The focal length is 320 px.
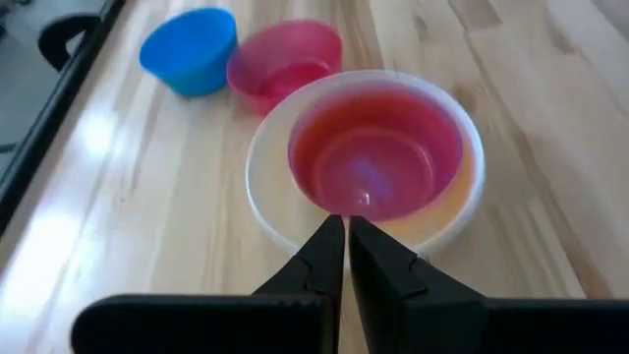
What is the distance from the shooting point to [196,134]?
1.265 ft

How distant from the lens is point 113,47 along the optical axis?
0.584m

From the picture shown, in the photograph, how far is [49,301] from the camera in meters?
0.294

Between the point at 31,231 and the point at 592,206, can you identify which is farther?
the point at 31,231

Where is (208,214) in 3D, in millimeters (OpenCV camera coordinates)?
(-106, 34, 310)

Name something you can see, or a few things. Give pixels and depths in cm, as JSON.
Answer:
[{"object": "purplish-pink bowl", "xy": [374, 161], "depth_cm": 26.6}, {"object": "yellow bowl", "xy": [462, 187], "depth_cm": 20.2}]

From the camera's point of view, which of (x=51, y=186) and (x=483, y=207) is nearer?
(x=483, y=207)

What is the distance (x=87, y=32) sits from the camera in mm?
586

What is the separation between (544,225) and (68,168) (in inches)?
20.51

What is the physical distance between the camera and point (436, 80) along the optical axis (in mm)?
343

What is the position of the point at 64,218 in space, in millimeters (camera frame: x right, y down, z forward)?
(-284, 43, 353)

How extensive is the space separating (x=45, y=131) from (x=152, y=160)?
206 mm

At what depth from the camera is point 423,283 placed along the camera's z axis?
61mm

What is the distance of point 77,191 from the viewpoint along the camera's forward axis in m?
0.376

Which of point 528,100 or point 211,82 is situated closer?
point 528,100

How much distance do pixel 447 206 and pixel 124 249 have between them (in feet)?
0.974

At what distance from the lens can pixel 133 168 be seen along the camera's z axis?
0.376m

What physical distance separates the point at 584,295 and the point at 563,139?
134 millimetres
